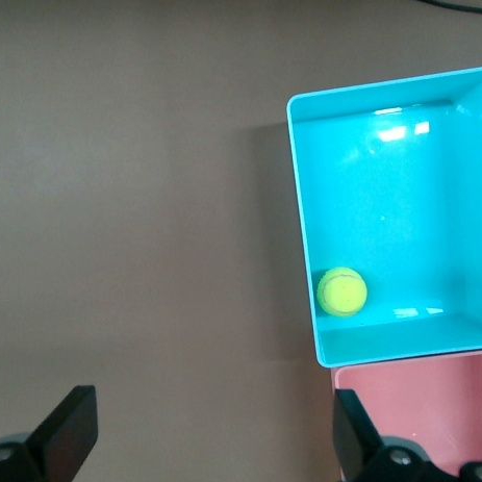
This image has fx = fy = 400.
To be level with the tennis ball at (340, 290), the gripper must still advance 35cm.
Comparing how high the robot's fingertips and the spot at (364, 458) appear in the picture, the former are higher.
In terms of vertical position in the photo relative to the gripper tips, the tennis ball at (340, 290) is further up.
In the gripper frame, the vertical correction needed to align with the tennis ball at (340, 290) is 3cm down.
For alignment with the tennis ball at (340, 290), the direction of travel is right.
